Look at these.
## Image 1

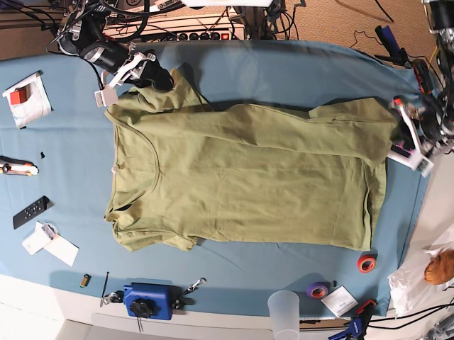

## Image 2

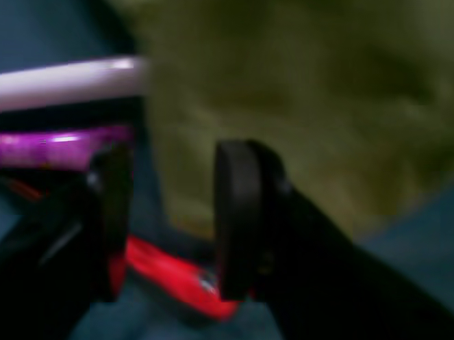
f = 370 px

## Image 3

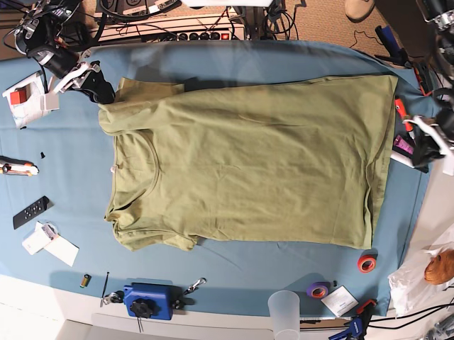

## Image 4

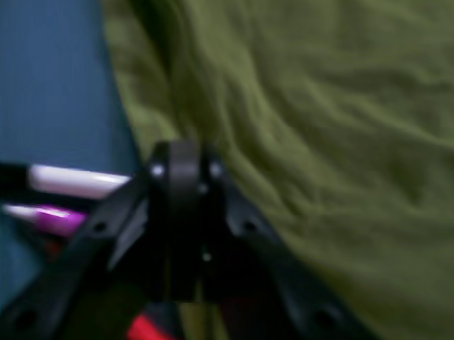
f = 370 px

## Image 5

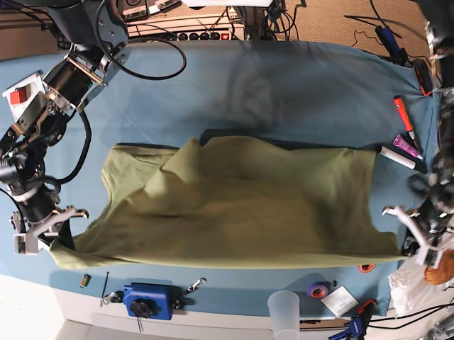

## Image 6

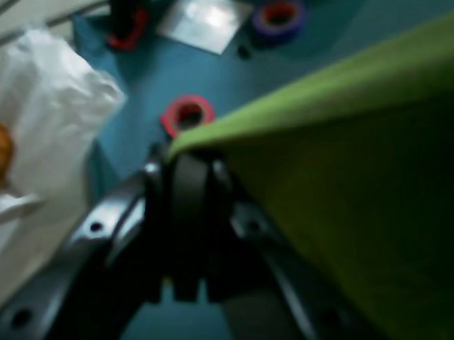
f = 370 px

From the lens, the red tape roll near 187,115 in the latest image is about 14.5 in away.
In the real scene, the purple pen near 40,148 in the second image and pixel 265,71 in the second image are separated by 4.1 in, point to point.
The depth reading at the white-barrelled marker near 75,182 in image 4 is 8.7 in.
